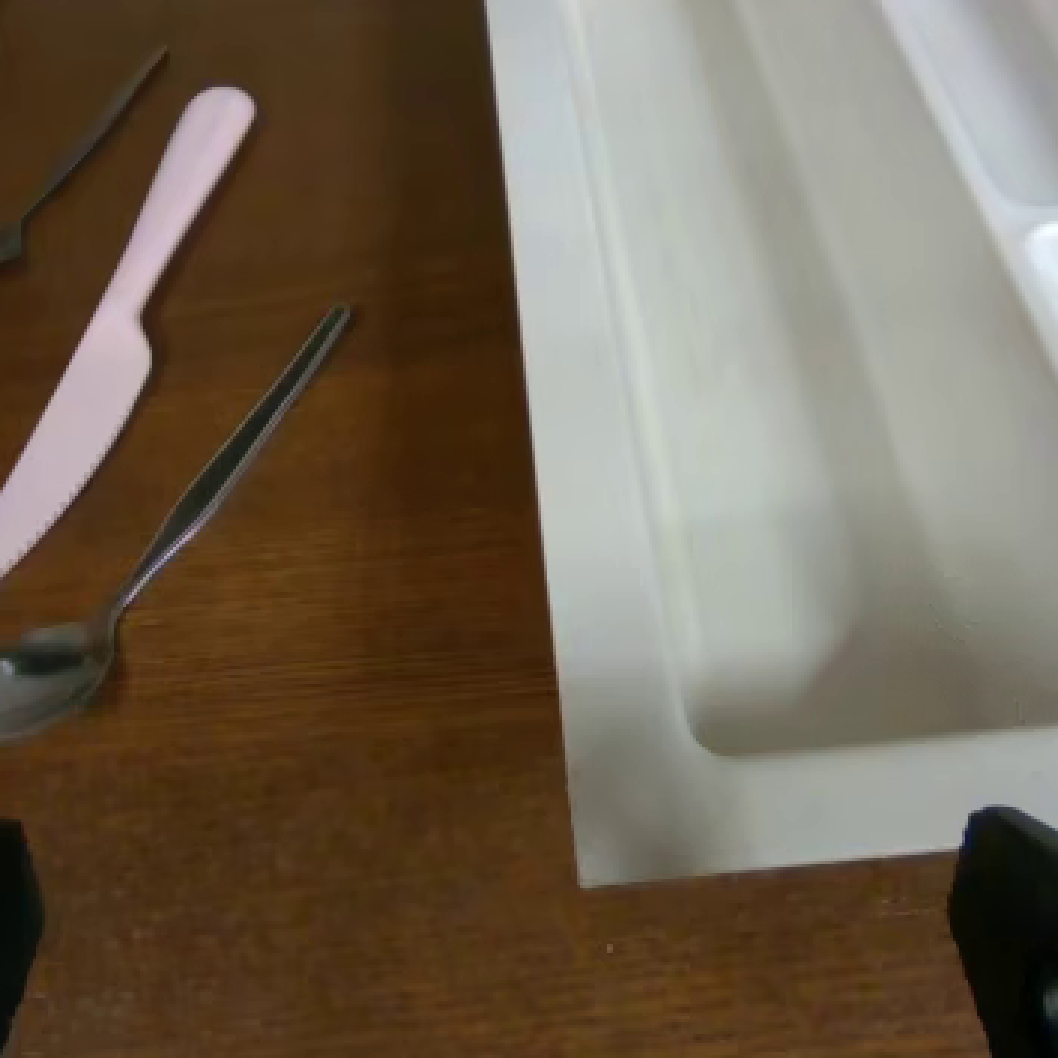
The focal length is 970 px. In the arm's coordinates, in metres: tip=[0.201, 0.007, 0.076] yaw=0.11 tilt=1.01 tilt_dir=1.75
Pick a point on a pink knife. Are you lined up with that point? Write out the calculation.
Pink knife: at (112, 366)
Going straight down, the gripper lands at: (554, 974)
Gap right in the image: about -0.115 m
Gap up in the image: about 0.146 m
Image right, in the arm's axes = (cos(yaw), sin(yaw)) = (cos(0.11), sin(0.11)) = (0.994, 0.110)
Image up, in the arm's axes = (-sin(yaw), cos(yaw)) = (-0.110, 0.994)
Move = gap right * image right + gap up * image up = -0.115 * (0.994, 0.110) + 0.146 * (-0.110, 0.994) = (-0.130, 0.132) m
Target = tip + move = (0.201, 0.007) + (-0.130, 0.132) = (0.071, 0.139) m
Length of the move = sqrt((-0.130)^2 + 0.132^2) = 0.185 m
Lined up (within 0.02 m)? 0.185 >= 0.02, so no
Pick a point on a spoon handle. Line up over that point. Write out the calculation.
Spoon handle: at (216, 479)
Going straight down, the gripper lands at: (554, 974)
Gap right in the image: about -0.080 m
Gap up in the image: about 0.109 m
Image right, in the arm's axes = (cos(yaw), sin(yaw)) = (cos(0.11), sin(0.11)) = (0.994, 0.110)
Image up, in the arm's axes = (-sin(yaw), cos(yaw)) = (-0.110, 0.994)
Move = gap right * image right + gap up * image up = -0.080 * (0.994, 0.110) + 0.109 * (-0.110, 0.994) = (-0.092, 0.100) m
Target = tip + move = (0.201, 0.007) + (-0.092, 0.100) = (0.109, 0.107) m
Length of the move = sqrt((-0.092)^2 + 0.100^2) = 0.136 m
Already lined up (within 0.02 m)? 0.136 >= 0.02, so no
